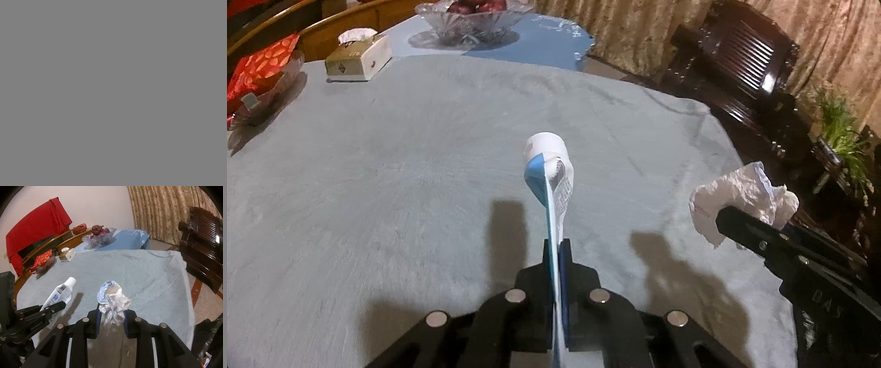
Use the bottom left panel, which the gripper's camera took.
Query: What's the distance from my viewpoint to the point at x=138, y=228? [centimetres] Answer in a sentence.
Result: The estimated depth of the point at x=138, y=228 from the camera is 196.4 cm.
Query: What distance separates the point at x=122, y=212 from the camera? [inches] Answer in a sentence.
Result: The distance between the lens and the point at x=122, y=212 is 63.3 in.
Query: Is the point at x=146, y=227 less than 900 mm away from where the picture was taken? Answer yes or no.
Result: No
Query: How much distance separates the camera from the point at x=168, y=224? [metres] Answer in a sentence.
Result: Relative to the camera, the point at x=168, y=224 sits at a depth of 1.234 m.
